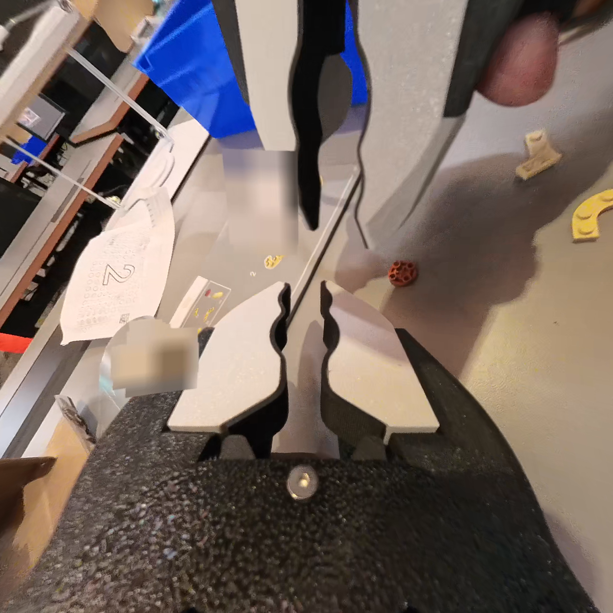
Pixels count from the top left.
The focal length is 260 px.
I want to know how far the spot at (140, 180) is from the camera. Answer: 43.7cm
From where this photo was taken, how far away is the spot at (310, 216)? Answer: 12.4cm
What depth would a depth sensor at the camera report for the spot at (191, 94)? Answer: 28.9cm
